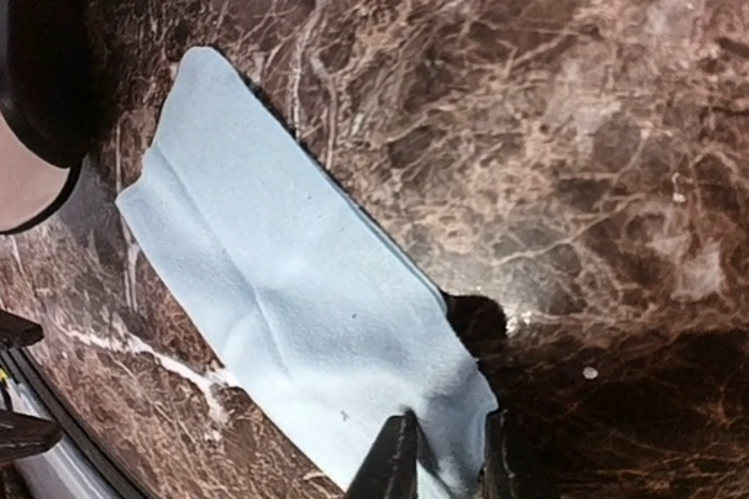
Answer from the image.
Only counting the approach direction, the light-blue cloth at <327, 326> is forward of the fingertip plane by 2.5 centimeters.
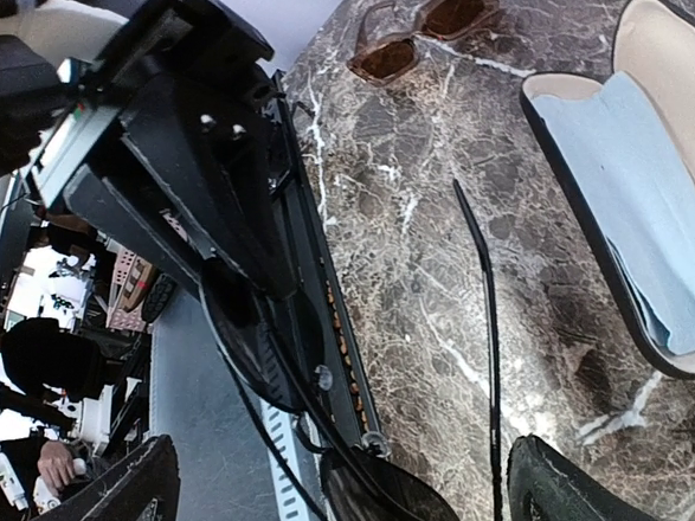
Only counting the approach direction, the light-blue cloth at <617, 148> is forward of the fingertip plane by 10.3 centimeters.
